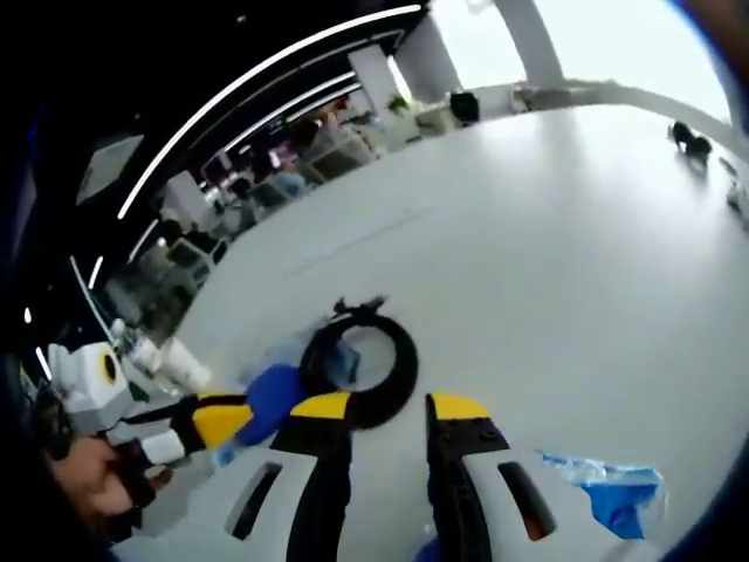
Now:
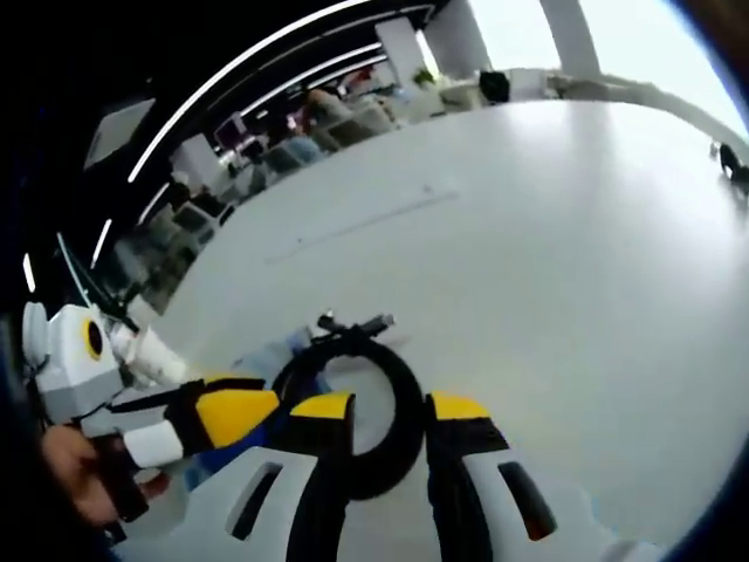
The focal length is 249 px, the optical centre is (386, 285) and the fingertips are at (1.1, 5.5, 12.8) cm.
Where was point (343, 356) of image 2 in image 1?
[355, 326]
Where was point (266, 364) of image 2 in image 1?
[291, 348]
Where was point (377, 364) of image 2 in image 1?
[383, 330]
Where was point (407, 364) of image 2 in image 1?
[408, 335]
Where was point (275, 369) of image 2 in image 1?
[300, 350]
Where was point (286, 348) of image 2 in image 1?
[307, 333]
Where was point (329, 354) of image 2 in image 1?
[345, 324]
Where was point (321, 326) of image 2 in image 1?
[336, 310]
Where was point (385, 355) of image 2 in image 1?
[390, 325]
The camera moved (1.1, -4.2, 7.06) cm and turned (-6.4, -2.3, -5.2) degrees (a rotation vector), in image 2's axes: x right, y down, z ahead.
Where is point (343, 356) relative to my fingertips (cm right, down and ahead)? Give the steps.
Match in image 1: (355, 326)
Lens distortion: small
Corrected for the turn = (355, 326) rotated by (6.4, 2.3, 5.2) degrees = (363, 295)
Shift in y = 295 - 356 = -61 px
Pixels from centre = 295 - 285 = 10 px
Depth = (focal length * move down - pixels from centre * move ahead) / shift = (249 * (-4.2) - 10 * 7.06) / (-61) = (-1045.8 - 70.6) / (-61) = -1116.4 / (-61) = 18.3 cm
Right of the camera ≈ -3.3 cm
Down from the camera ≈ 5.5 cm
Offset = (right, down, depth) - fingertips = (-3.3, 5.5, 18.3) - (1.1, 5.5, 12.8) = (-4.4, 0.0, 5.5) cm
Between the fingers? no
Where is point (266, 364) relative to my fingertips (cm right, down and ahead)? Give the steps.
Match in image 1: (291, 348)
Lens distortion: too large to triangulate
Estimated depth ≈ 19.2 cm
Right of the camera ≈ -10.6 cm
Down from the camera ≈ 7.0 cm
Offset = (right, down, depth) - fingertips = (-10.6, 7.0, 19.2) - (1.1, 5.5, 12.8) = (-11.7, 1.5, 6.4) cm
Between the fingers? no
